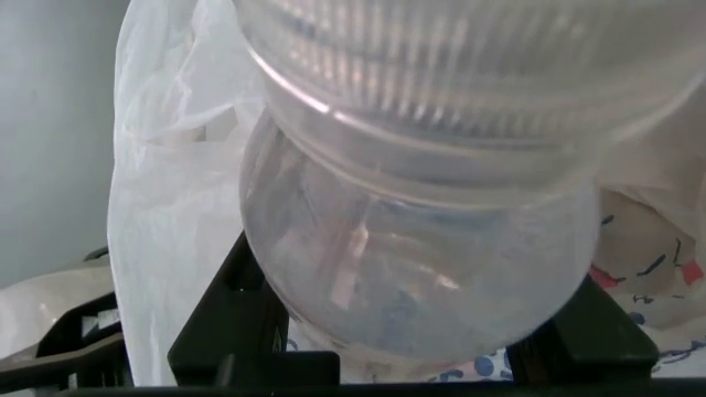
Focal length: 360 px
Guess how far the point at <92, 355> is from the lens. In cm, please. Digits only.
58.5
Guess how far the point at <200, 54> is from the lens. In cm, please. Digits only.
18.1
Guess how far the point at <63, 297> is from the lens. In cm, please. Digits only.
65.2
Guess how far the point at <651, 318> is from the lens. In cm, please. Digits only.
17.1
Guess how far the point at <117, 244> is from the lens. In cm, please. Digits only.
13.2
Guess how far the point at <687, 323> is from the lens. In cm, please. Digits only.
16.0
